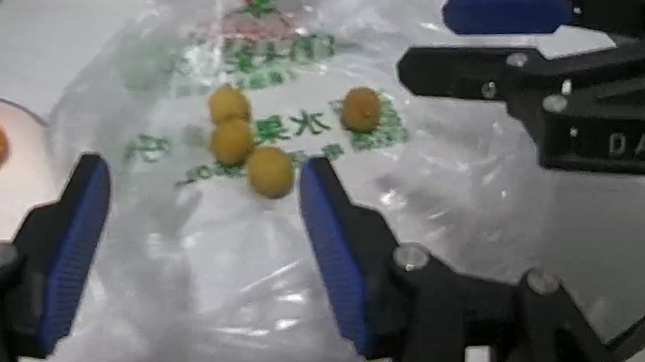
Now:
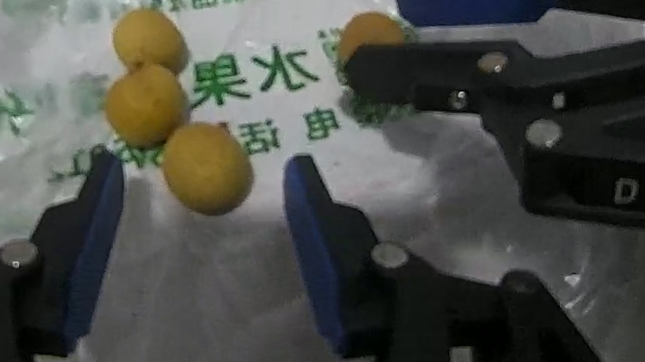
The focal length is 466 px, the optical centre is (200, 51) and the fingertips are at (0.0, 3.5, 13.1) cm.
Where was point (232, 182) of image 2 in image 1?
[287, 179]
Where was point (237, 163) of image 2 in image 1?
[288, 170]
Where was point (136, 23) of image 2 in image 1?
[223, 94]
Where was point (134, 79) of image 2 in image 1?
[227, 126]
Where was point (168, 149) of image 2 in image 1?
[248, 165]
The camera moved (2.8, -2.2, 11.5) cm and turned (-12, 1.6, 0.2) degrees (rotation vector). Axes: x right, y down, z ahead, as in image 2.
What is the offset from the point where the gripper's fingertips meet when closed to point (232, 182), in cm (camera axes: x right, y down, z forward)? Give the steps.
Same point in image 1: (287, 179)
Lens distortion: small
Corrected for the turn = (287, 179) rotated by (12, -1.6, -0.2) degrees = (271, 78)
Parallax in y = 78 − 182 = -104 px
Pixels from centre = 78 − 51 = 27 px
Depth = (focal length × move down − pixels from centre × move ahead) ÷ parallax = (466 × (-2.2) − 27 × 11.5) ÷ (-104) = (-1025.2 − 310.5) ÷ (-104) = -1335.7 ÷ (-104) = 12.8 cm
Right of the camera = (x − centre x) × depth ÷ focal length = (232 − 200) × 12.8 ÷ 466 = 0.9 cm
Down from the camera = (y − centre y) × depth ÷ focal length = (182 − 51) × 12.8 ÷ 466 = 3.6 cm
From the fingertips = (right, down, depth) − fingertips = (0.9, 3.6, 12.8) − (0.0, 3.5, 13.1) = (0.9, 0.1, -0.3) cm
Is that point where the fingertips would close? yes
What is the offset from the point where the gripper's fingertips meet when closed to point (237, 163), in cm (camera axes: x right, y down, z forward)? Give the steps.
Same point in image 1: (288, 170)
Lens distortion: small
Corrected for the turn = (288, 170) rotated by (12, -1.6, -0.2) degrees = (272, 69)
Parallax in y = 69 − 163 = -94 px
Pixels from centre = 69 − 51 = 18 px
Depth = (focal length × move down − pixels from centre × move ahead) ÷ parallax = (466 × (-2.2) − 18 × 11.5) ÷ (-94) = (-1025.2 − 207) ÷ (-94) = -1232.2 ÷ (-94) = 13.1 cm
Right of the camera = (x − centre x) × depth ÷ focal length = (237 − 200) × 13.1 ÷ 466 = 1.0 cm
Down from the camera = (y − centre y) × depth ÷ focal length = (163 − 51) × 13.1 ÷ 466 = 3.1 cm
From the fingertips = (right, down, depth) − fingertips = (1.0, 3.1, 13.1) − (0.0, 3.5, 13.1) = (1.0, -0.4, 0.0) cm
Is that point where the fingertips would close? yes
